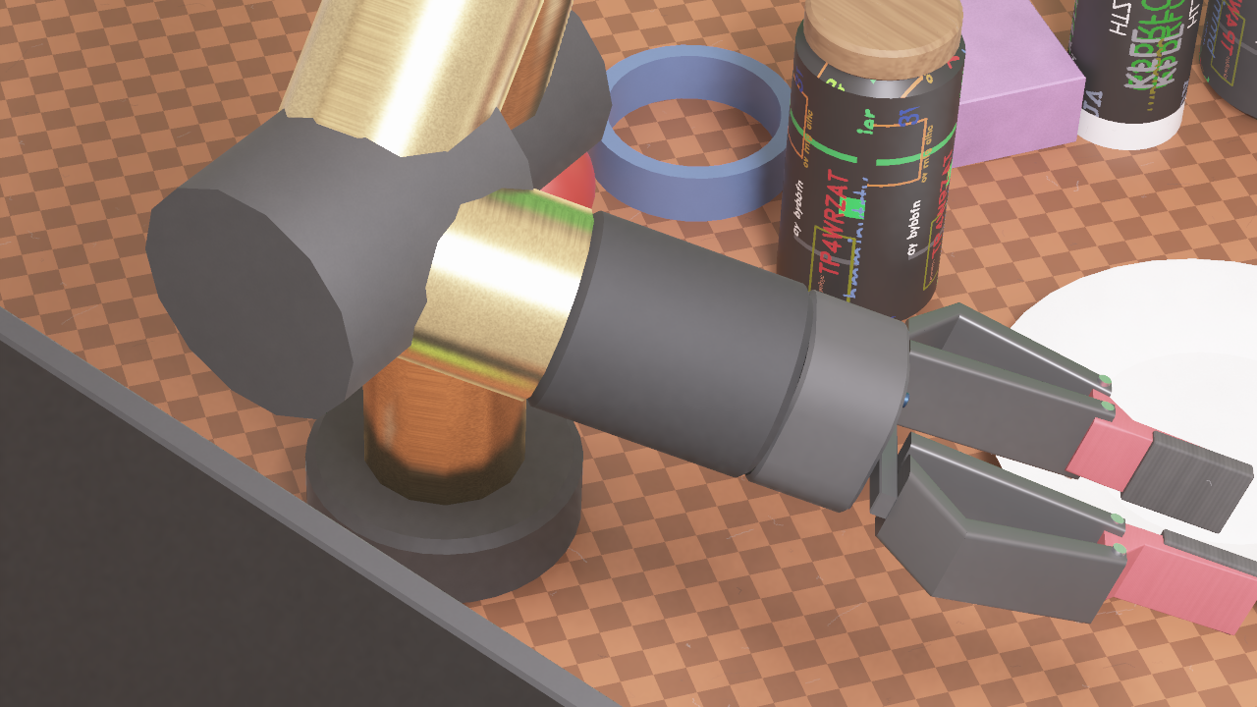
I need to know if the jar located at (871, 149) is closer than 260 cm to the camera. yes
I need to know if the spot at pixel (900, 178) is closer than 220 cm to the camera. yes
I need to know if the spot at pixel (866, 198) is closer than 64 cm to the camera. no
